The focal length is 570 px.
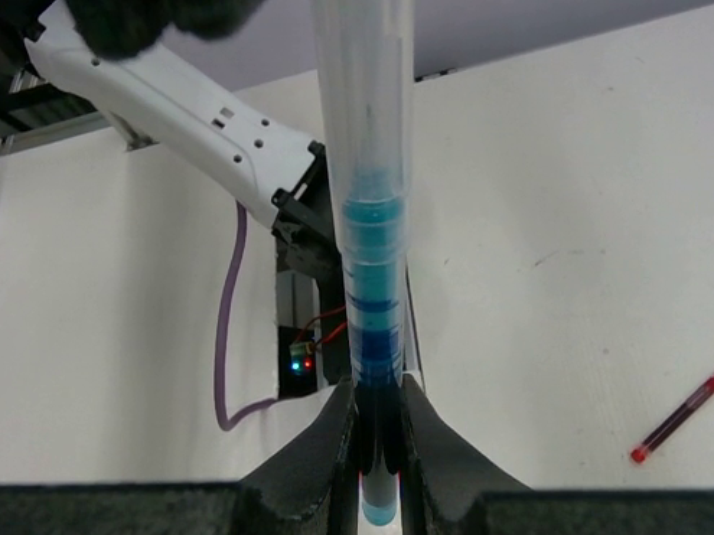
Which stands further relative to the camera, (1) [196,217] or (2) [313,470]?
(1) [196,217]

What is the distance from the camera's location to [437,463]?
8.6 cm

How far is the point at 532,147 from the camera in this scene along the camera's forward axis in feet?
1.82

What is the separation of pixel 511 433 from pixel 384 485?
0.32m

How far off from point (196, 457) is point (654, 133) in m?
0.51

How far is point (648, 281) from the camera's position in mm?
453

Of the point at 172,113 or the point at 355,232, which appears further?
the point at 172,113

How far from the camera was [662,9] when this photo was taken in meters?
0.64

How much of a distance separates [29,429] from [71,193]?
288 mm

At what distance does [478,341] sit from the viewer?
1.535 ft

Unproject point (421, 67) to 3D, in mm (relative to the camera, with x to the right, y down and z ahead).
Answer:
(78, -238, 688)

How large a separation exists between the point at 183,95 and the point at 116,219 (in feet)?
1.02

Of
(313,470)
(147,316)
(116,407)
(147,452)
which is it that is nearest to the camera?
(313,470)

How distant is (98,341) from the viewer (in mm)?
573

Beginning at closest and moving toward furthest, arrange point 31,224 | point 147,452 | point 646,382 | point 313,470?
1. point 313,470
2. point 646,382
3. point 147,452
4. point 31,224

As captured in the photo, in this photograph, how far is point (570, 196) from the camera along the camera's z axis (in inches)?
20.28

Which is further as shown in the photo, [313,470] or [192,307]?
[192,307]

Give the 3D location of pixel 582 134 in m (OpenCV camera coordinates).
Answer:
(0.218, -0.129, 0.547)

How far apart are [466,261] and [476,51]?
11.79 inches

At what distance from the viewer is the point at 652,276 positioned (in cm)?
45.4

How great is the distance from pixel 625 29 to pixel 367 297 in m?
0.64

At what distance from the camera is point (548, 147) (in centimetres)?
55.0

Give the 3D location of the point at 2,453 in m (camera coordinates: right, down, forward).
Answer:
(-0.335, 0.176, 0.537)
